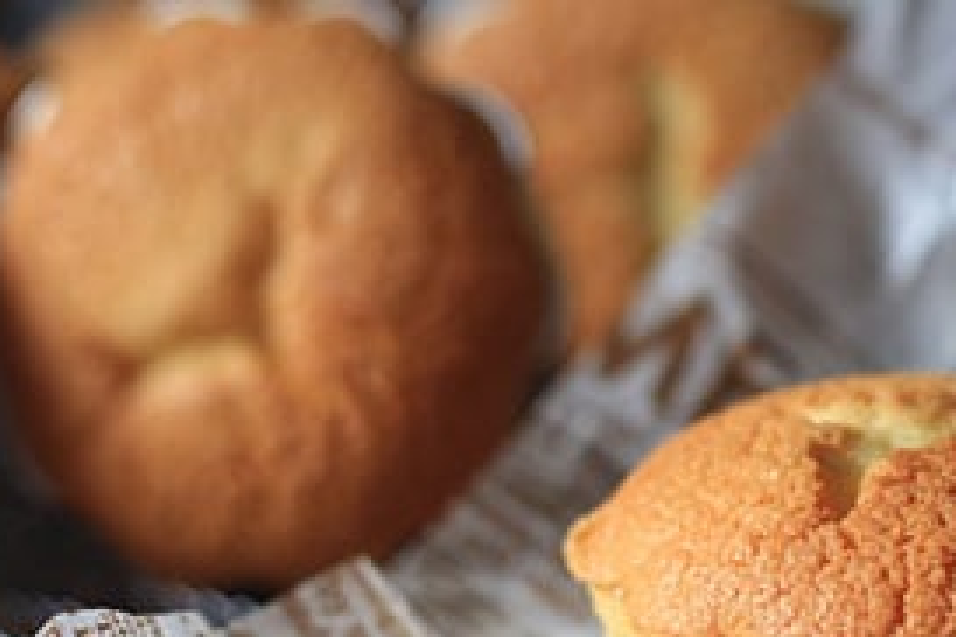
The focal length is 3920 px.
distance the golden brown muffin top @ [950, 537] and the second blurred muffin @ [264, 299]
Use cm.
14.3cm

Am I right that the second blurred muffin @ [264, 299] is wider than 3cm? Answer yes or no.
yes

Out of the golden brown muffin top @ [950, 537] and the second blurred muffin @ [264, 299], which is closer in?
the golden brown muffin top

